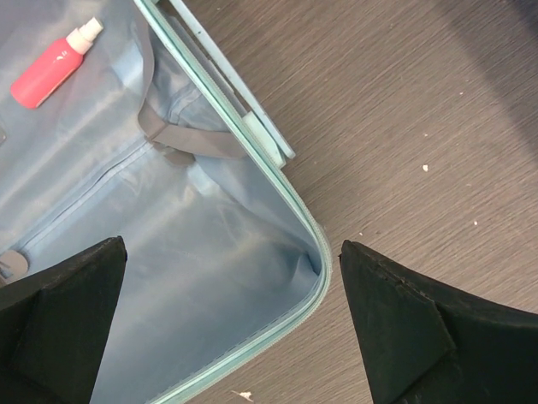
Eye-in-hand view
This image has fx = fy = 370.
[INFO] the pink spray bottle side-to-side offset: left: 20.0 centimetres
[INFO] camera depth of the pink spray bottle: 39.3 centimetres
